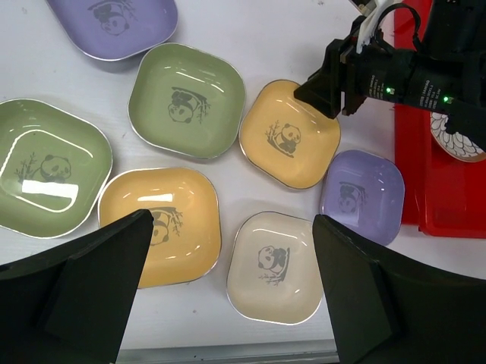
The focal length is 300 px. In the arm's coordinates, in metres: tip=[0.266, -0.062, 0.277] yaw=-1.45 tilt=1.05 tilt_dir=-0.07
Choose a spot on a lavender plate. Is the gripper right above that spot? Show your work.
Lavender plate: at (363, 196)
Spot straight below the gripper: (178, 222)
Gap right in the picture ≈ 0.297 m
Gap up in the picture ≈ 0.047 m
Picture right, in the arm's axes = (cos(yaw), sin(yaw)) = (cos(-1.45), sin(-1.45)) = (0.121, -0.993)
Picture up, in the arm's axes = (-sin(yaw), cos(yaw)) = (0.993, 0.121)
Move = gap right * picture right + gap up * picture up = 0.297 * (0.121, -0.993) + 0.047 * (0.993, 0.121) = (0.083, -0.289) m
Target = tip + move = (0.266, -0.062) + (0.083, -0.289) = (0.349, -0.351) m
Distance to move = sqrt(0.083^2 + (-0.289)^2) = 0.301 m
Lined up (within 0.02 m)? 0.301 >= 0.02, so no
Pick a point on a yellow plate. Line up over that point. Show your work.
Yellow plate: at (163, 224)
Spot straight below the gripper: (178, 222)
Gap right in the picture ≈ -0.019 m
Gap up in the picture ≈ -0.002 m
Picture right, in the arm's axes = (cos(yaw), sin(yaw)) = (cos(-1.45), sin(-1.45)) = (0.121, -0.993)
Picture up, in the arm's axes = (-sin(yaw), cos(yaw)) = (0.993, 0.121)
Move = gap right * picture right + gap up * picture up = -0.019 * (0.121, -0.993) + (-0.002) * (0.993, 0.121) = (-0.004, 0.019) m
Target = tip + move = (0.266, -0.062) + (-0.004, 0.019) = (0.262, -0.043) m
Distance to move = sqrt((-0.004)^2 + 0.019^2) = 0.019 m
Already lined up (within 0.02 m)? 0.019 < 0.02, so yes
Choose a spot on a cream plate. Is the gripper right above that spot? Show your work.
Cream plate: at (277, 265)
Spot straight below the gripper: (178, 222)
Gap right in the picture ≈ 0.145 m
Gap up in the picture ≈ -0.061 m
Picture right, in the arm's axes = (cos(yaw), sin(yaw)) = (cos(-1.45), sin(-1.45)) = (0.121, -0.993)
Picture up, in the arm's axes = (-sin(yaw), cos(yaw)) = (0.993, 0.121)
Move = gap right * picture right + gap up * picture up = 0.145 * (0.121, -0.993) + (-0.061) * (0.993, 0.121) = (-0.043, -0.151) m
Target = tip + move = (0.266, -0.062) + (-0.043, -0.151) = (0.223, -0.213) m
Distance to move = sqrt((-0.043)^2 + (-0.151)^2) = 0.157 m
Lined up (within 0.02 m)? 0.157 >= 0.02, so no
